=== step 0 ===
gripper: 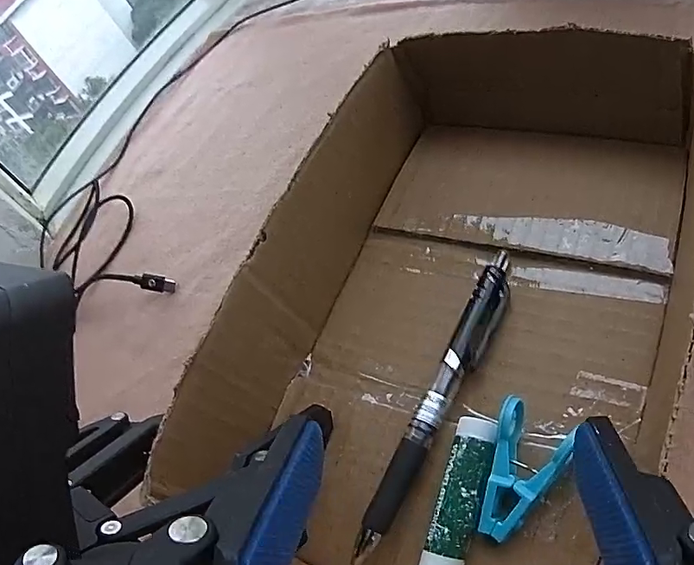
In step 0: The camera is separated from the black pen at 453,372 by 0.21 metres.
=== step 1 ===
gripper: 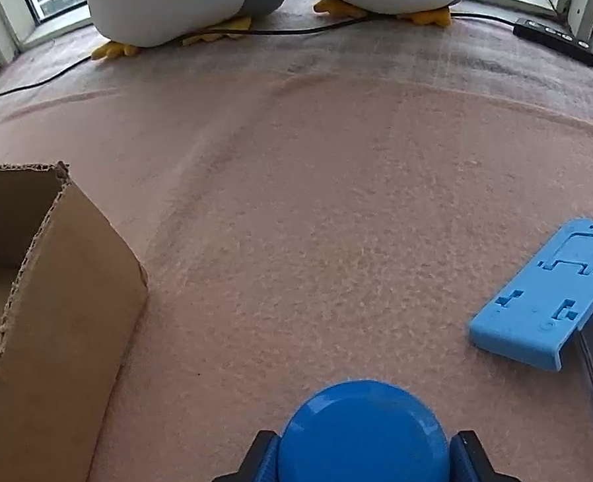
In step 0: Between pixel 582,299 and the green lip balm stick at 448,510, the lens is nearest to the green lip balm stick at 448,510.
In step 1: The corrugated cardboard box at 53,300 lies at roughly 0.10 metres from the camera.
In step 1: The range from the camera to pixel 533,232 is 0.15 metres.
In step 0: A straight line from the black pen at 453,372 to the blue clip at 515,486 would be 0.06 metres long.
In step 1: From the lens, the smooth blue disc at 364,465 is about 0.10 metres away.
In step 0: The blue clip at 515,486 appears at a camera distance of 0.17 metres.
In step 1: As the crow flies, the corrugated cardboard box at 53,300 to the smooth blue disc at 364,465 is 0.10 metres.
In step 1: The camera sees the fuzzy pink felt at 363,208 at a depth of 0.17 metres.
